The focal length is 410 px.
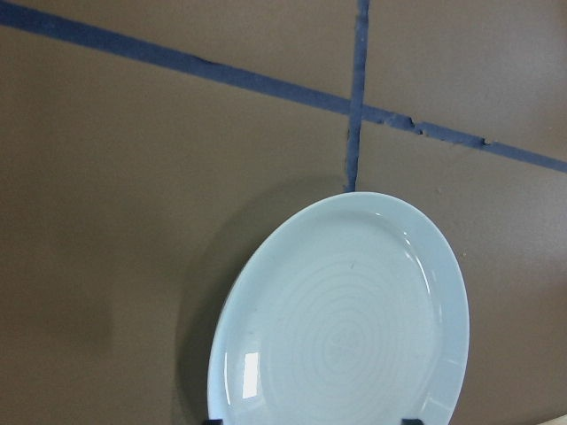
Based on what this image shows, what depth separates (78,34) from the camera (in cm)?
17.7

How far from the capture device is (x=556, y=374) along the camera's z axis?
37.8cm

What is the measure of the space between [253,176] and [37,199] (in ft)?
0.330

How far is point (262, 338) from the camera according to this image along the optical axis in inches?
8.76

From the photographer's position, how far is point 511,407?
0.343m

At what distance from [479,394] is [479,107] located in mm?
223

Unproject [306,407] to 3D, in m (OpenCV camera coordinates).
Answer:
(0.013, 0.111, 0.237)

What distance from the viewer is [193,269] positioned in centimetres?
20.5

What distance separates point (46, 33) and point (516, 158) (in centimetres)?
33.8

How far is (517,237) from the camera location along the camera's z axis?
1.127ft

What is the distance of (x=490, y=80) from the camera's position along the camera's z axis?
1.055ft

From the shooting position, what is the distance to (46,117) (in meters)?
0.172

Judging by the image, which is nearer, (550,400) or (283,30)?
(283,30)

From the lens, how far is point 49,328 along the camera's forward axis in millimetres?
174

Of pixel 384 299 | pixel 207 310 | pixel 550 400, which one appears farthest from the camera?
pixel 550 400

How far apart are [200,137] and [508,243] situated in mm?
267

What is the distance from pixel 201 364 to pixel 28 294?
0.280 feet

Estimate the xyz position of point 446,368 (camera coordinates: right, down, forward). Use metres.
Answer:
(0.113, 0.107, 0.286)

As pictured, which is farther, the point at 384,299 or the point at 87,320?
the point at 384,299

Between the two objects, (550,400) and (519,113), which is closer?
(519,113)

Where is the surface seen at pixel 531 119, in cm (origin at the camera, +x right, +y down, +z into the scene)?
(21.1, -8.1, 35.0)

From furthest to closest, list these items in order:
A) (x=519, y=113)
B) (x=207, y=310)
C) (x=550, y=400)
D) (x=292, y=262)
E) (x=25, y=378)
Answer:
(x=550, y=400), (x=519, y=113), (x=292, y=262), (x=207, y=310), (x=25, y=378)

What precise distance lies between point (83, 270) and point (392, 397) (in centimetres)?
20.6
